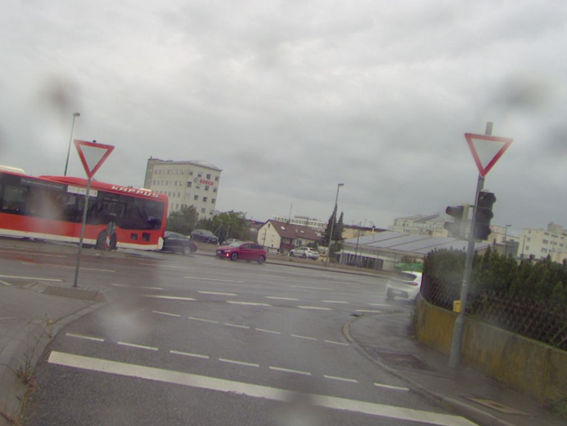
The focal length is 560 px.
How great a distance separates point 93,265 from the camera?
1869 centimetres

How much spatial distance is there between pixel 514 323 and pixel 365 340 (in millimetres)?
3401

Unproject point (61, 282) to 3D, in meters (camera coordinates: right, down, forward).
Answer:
(-5.34, 1.59, 12.82)

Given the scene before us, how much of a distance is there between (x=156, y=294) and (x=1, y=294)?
4776 millimetres

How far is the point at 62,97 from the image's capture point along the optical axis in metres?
10.7

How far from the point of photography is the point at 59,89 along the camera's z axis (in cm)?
1053

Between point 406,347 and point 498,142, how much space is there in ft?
14.7

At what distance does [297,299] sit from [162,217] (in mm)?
11238

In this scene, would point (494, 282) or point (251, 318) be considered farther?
point (251, 318)

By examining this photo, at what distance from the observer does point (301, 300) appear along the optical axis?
1939 cm

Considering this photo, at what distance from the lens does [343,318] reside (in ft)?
54.4

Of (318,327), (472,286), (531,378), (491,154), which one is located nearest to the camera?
(531,378)

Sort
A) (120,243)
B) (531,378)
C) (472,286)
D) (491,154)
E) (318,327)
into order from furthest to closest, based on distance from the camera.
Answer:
(120,243), (318,327), (472,286), (491,154), (531,378)

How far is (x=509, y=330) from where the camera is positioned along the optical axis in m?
10.0

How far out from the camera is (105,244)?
23908mm

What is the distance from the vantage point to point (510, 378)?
9.15 m

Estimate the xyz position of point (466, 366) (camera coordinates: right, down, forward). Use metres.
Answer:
(3.33, 2.72, 10.54)

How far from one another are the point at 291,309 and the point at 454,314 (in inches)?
222

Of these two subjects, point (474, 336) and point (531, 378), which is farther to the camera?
point (474, 336)

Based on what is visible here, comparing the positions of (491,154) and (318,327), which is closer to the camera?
(491,154)

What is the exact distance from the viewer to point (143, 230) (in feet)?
89.1

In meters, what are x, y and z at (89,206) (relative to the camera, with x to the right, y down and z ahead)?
(-9.15, -0.28, 25.30)

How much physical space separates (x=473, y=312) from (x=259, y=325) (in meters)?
4.16
